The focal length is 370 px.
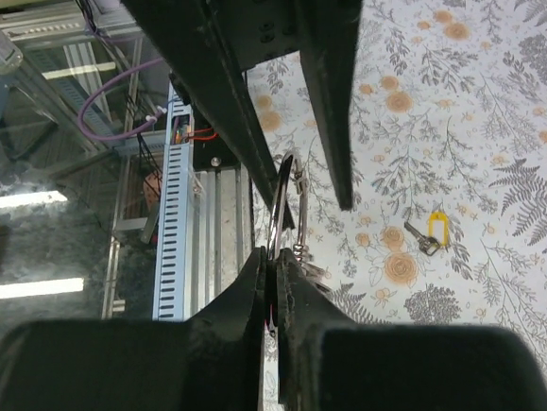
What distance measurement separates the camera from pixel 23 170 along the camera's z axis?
59.9 centimetres

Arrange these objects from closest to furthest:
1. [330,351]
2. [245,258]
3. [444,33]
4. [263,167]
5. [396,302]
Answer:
[330,351], [263,167], [396,302], [245,258], [444,33]

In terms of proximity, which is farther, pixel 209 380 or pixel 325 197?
pixel 325 197

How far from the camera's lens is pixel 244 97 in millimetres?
126

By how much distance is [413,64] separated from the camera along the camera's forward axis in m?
0.593

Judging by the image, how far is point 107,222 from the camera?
0.536 meters

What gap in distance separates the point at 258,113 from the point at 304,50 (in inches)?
18.00

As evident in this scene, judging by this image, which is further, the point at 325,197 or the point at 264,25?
the point at 325,197

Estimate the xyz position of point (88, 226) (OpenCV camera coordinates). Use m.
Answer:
(-0.269, 0.030, 0.536)

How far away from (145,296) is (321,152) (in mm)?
313

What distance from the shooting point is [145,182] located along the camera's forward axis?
21.98 inches

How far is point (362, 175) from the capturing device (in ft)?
1.701

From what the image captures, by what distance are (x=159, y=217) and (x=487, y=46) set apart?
58.4 centimetres

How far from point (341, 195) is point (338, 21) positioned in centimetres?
6.5

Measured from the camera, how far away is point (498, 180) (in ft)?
1.617

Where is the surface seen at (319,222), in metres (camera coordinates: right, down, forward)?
(0.062, 0.023, 0.496)

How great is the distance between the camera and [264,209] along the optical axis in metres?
0.514

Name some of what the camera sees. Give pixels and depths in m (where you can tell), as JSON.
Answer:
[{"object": "yellow-headed key", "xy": [439, 230], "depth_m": 0.471}, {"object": "keyring", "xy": [282, 199]}]
